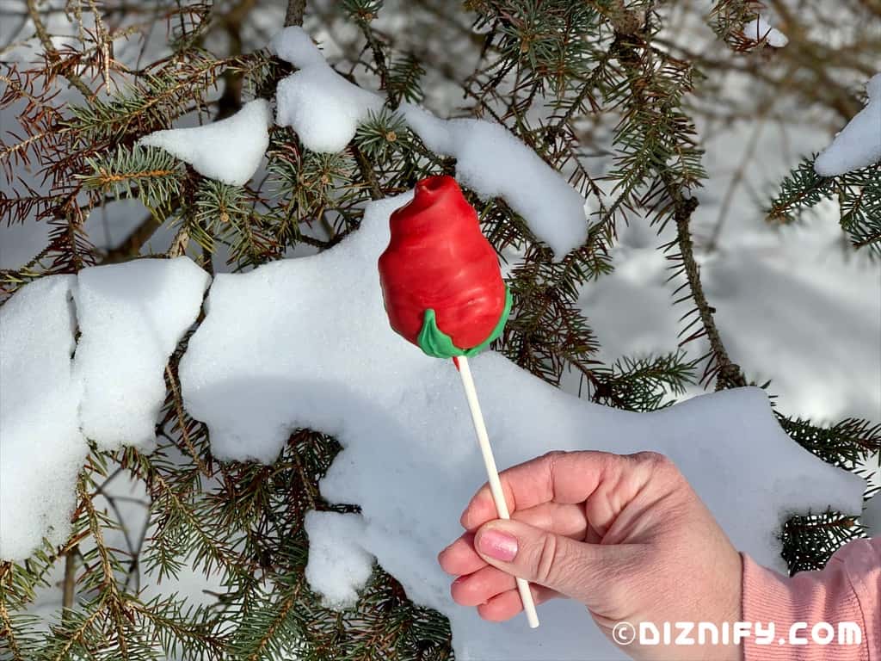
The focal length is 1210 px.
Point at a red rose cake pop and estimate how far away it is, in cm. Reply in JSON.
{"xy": [449, 299], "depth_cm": 46.8}
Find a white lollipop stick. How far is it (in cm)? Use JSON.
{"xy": [493, 475], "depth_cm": 51.1}
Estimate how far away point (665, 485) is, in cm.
54.5
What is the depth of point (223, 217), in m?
0.559
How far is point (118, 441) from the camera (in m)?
0.545
